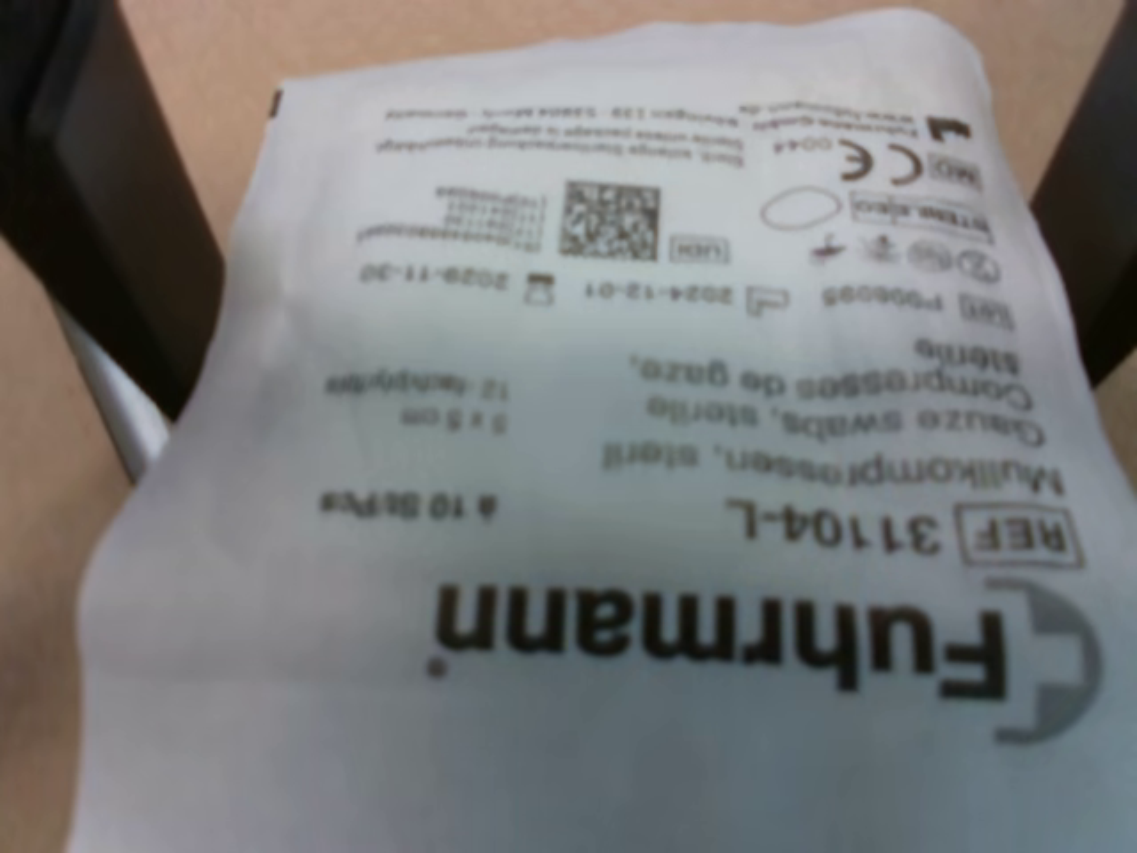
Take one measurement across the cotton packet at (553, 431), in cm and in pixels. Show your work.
Actual size ≈ 6.8 cm
Edge pixels: (174, 431), (1100, 431)
Size in the image = 1100 − 174 = 926 px
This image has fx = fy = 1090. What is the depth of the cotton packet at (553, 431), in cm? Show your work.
Distance from the camera = focal length × actual size ÷ size in the image = 1090 × 6.8 ÷ 926 = 8.0 cm
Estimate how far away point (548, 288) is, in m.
0.087
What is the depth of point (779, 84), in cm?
10.2
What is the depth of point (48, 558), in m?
0.104
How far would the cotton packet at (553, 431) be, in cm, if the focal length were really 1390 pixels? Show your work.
Distance from the camera = focal length × actual size ÷ size in the image = 1390 × 6.8 ÷ 926 = 10.2 cm
